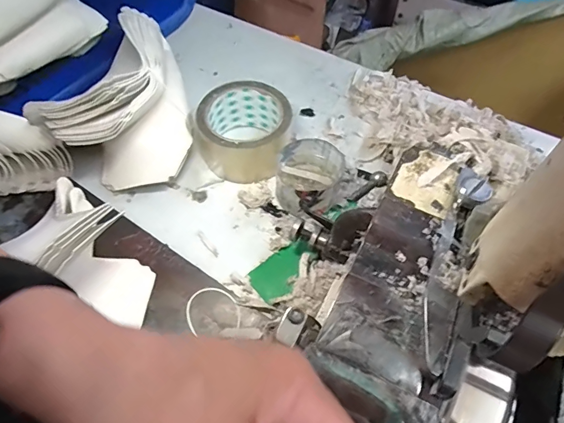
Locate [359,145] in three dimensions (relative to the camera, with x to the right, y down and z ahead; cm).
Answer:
(9.4, -8.0, 49.2)

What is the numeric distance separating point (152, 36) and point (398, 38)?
56.0cm

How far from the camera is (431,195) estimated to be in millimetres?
284

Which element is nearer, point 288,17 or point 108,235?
point 108,235

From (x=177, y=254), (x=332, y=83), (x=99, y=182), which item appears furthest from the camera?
(x=332, y=83)

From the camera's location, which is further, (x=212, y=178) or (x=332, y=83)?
(x=332, y=83)

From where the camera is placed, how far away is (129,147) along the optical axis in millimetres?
428

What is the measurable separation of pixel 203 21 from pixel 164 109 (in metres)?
0.243

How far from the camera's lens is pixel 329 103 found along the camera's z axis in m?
0.531

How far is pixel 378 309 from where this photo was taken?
9.35 inches

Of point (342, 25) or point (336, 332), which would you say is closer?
point (336, 332)

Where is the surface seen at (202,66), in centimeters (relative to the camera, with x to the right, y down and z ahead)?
(-11.0, -20.0, 56.1)

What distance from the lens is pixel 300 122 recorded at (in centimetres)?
50.2

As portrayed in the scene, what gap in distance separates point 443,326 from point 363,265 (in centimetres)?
5.9

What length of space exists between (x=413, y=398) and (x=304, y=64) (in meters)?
0.475

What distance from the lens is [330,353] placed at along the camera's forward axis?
0.742ft

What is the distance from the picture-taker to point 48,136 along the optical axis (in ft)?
1.255

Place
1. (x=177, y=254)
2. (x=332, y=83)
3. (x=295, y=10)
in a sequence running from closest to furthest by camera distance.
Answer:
1. (x=177, y=254)
2. (x=332, y=83)
3. (x=295, y=10)

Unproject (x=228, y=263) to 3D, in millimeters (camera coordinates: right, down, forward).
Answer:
(-53, 52, 404)

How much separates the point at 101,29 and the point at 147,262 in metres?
0.310

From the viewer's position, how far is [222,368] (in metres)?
0.138

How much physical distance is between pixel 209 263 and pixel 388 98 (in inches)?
12.34

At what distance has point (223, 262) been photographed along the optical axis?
40.6cm
